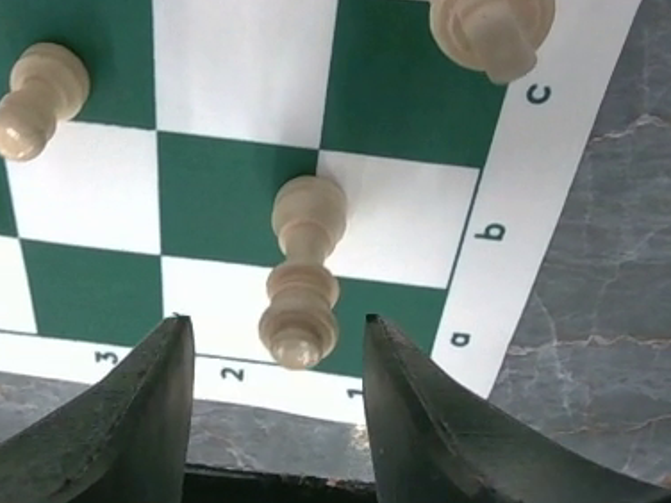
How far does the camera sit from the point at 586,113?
~16.7 centimeters
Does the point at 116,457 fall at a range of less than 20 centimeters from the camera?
yep
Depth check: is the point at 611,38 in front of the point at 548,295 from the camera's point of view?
yep
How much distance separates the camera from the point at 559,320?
~20.8 centimeters
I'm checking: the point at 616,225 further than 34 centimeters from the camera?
nope
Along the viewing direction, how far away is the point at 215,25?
~15.6 centimeters
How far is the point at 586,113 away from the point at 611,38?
~1.7 centimeters
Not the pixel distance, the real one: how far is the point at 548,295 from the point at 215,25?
~10.8 centimeters
